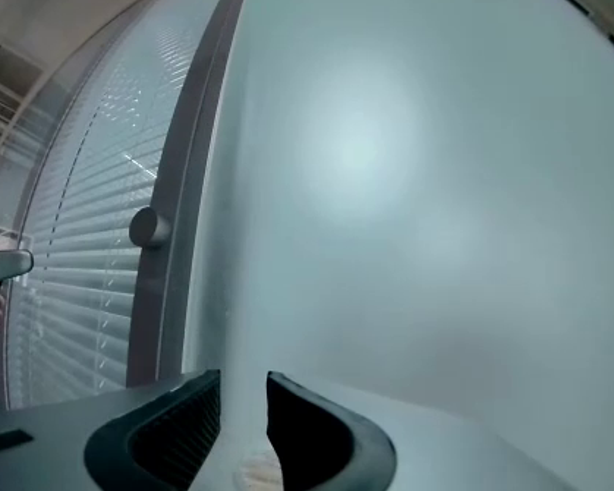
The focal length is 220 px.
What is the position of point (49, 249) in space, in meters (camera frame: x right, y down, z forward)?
(-0.363, -0.001, 0.178)

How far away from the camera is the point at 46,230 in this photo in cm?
18.8

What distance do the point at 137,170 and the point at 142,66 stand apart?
24.9 centimetres

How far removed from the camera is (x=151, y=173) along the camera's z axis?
0.605ft

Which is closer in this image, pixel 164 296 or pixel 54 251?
pixel 164 296

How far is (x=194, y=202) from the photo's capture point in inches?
5.59

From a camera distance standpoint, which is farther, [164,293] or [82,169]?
[82,169]

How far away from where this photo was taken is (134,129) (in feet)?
0.673

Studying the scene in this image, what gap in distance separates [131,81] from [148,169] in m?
0.233

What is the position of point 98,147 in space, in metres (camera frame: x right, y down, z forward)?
(-0.283, -0.151, 0.209)

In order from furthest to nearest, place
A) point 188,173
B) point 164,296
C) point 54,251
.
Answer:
point 54,251
point 188,173
point 164,296

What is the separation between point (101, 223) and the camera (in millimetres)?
178

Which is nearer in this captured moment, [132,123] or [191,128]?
[191,128]

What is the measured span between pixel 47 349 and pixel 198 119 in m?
0.350

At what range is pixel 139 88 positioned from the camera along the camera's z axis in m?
0.228

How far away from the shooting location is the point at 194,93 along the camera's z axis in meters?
0.176

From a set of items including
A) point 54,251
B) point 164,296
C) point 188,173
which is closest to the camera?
point 164,296

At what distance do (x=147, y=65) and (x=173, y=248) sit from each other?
1.204 feet

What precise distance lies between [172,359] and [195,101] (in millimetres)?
226

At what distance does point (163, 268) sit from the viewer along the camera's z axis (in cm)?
12.9

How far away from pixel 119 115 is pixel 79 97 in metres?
0.280

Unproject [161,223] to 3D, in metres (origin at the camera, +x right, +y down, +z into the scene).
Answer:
(-0.102, -0.017, 0.134)

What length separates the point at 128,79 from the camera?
0.809 ft
